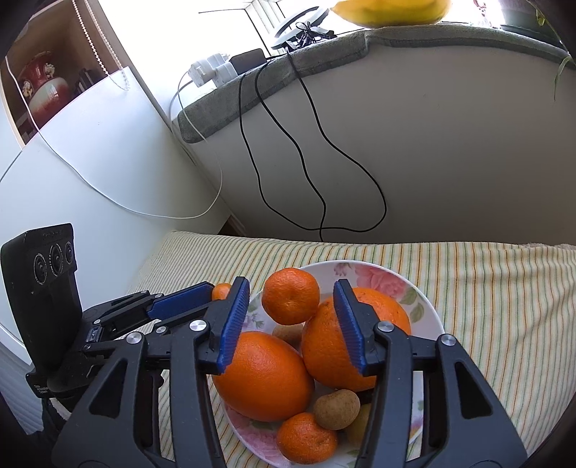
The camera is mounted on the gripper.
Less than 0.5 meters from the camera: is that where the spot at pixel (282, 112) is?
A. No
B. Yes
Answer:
B. Yes
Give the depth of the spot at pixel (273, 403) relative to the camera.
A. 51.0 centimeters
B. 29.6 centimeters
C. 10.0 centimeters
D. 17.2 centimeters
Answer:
C. 10.0 centimeters
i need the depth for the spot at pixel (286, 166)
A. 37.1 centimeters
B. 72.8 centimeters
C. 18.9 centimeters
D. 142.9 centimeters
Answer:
A. 37.1 centimeters
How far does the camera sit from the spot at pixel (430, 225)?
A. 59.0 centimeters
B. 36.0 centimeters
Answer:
B. 36.0 centimeters
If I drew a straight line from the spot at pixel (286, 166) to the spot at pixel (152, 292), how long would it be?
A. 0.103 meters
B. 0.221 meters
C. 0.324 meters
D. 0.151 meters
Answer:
C. 0.324 meters
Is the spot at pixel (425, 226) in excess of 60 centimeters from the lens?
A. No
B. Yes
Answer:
A. No
